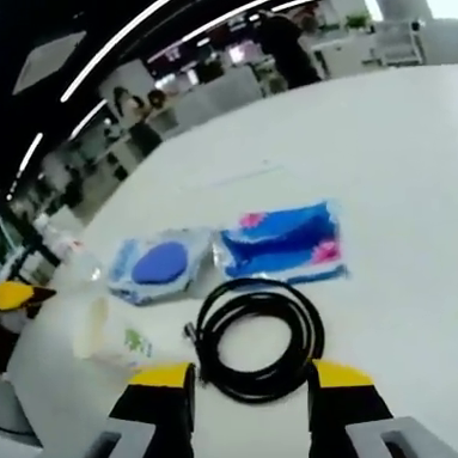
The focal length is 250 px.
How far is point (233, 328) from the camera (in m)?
0.238
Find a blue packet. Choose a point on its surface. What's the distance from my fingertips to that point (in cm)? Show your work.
Where the fingertips would meet: pixel (266, 353), depth ≈ 12.8 cm
Blue packet: pixel (291, 245), depth ≈ 26.2 cm
Ahead = object depth - fingertip depth = 26.2 - 12.8 = 13.4 cm
Right of the fingertips ≈ 3.7 cm
Down from the fingertips ≈ -6.0 cm
Total distance = √(ahead² + right² + down²) = √(13.4² + 3.7² + (-6.0)²) = 15.1 cm
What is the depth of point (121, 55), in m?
2.856
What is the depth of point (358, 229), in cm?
24.9
